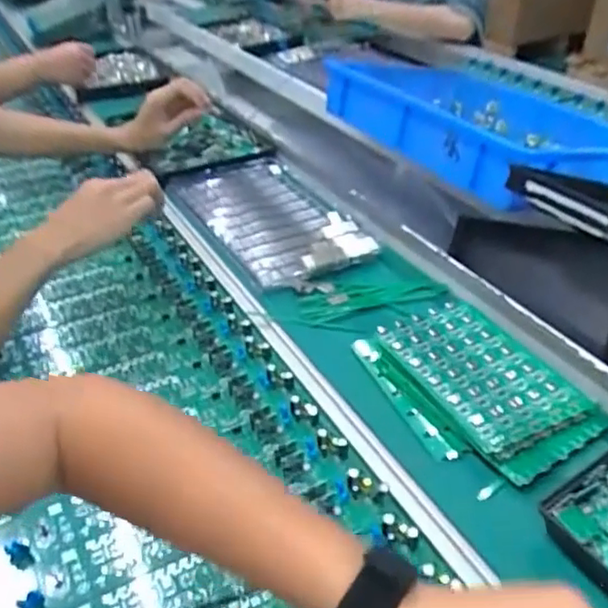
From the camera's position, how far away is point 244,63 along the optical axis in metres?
1.466

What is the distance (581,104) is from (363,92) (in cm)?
50.1

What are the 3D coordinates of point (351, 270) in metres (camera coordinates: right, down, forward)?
(0.054, -0.038, 0.731)

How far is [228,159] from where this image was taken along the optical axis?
3.328 ft

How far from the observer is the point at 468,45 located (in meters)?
1.654

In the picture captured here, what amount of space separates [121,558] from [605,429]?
397 millimetres

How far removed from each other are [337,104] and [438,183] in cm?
25.8

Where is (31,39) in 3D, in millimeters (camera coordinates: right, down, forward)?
(-743, -724, 1752)

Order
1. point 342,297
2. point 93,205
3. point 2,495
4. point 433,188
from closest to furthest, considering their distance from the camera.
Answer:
point 2,495 → point 93,205 → point 342,297 → point 433,188

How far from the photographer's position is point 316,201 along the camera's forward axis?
0.883 meters

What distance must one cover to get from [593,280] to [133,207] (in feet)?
1.631

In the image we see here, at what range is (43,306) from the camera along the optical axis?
732 mm

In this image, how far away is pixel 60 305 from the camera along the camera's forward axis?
733mm

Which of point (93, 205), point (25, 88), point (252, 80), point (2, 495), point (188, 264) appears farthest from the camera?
point (252, 80)

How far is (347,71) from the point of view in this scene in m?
0.956

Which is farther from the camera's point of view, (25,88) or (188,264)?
(25,88)

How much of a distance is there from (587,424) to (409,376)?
0.494ft

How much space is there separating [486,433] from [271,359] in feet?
0.720

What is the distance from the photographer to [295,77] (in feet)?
4.278

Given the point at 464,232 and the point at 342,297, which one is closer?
the point at 342,297

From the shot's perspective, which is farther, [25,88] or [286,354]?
[25,88]

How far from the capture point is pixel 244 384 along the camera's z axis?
582 millimetres

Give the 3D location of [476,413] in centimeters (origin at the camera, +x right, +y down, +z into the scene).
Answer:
(14.2, 9.0, 52.8)
